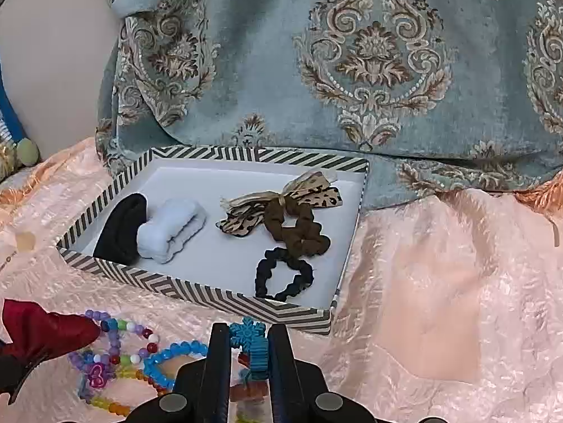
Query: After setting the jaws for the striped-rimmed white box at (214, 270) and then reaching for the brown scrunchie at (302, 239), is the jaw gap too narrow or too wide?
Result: too wide
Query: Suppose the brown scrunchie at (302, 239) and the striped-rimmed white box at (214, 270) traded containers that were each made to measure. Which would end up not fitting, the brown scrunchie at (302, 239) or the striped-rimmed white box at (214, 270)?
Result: the striped-rimmed white box
